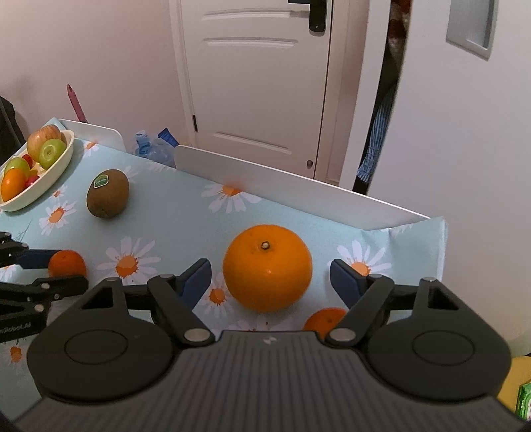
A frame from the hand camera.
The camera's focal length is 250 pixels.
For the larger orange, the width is 5.9 centimetres.
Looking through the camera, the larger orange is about 14.5 centimetres away.
